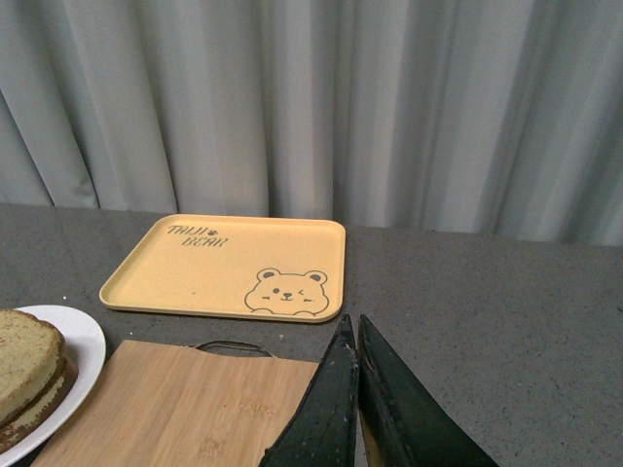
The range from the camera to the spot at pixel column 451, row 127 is 587 millimetres.
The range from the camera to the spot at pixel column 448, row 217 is 653 millimetres.
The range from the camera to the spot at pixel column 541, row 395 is 378 millimetres.
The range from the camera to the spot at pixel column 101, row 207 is 727 millimetres.
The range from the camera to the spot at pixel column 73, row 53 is 562 millimetres.
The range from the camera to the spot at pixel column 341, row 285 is 510 millimetres.
